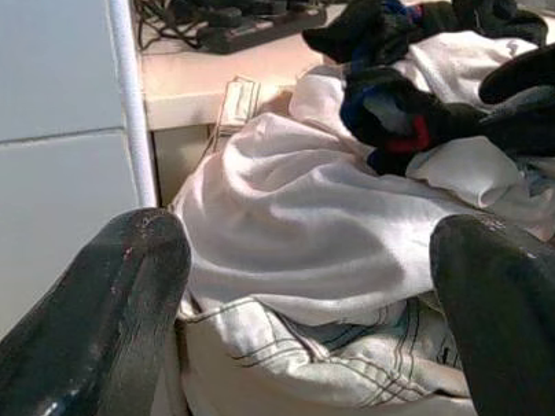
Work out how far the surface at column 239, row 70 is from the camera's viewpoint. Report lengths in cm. Approximately 64.4 cm.
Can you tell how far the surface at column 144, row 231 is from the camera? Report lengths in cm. Around 8.6 cm.
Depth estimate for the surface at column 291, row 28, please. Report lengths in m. It's 0.782 m away.
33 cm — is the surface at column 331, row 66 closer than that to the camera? Nope
